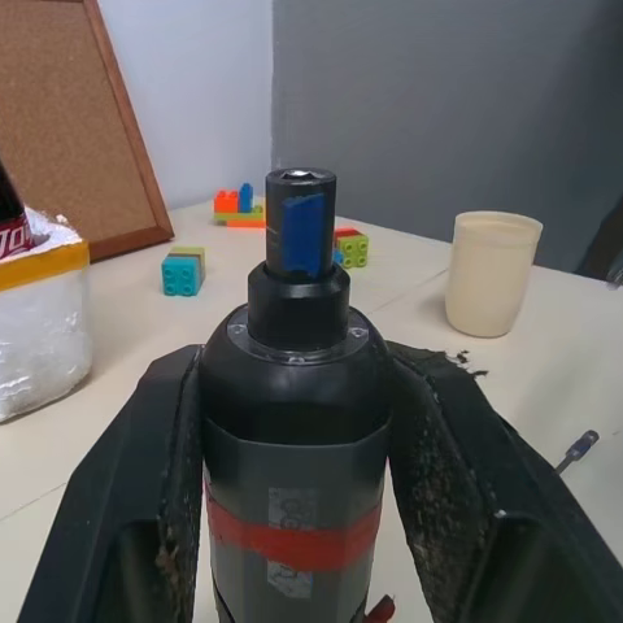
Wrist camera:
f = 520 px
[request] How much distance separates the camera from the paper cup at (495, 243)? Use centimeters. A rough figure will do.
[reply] 43 centimeters
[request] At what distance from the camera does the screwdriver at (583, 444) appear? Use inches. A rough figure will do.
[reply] 13 inches
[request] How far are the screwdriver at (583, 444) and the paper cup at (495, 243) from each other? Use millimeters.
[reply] 175 millimeters
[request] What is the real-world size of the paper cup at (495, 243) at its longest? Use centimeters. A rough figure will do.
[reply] 11 centimeters
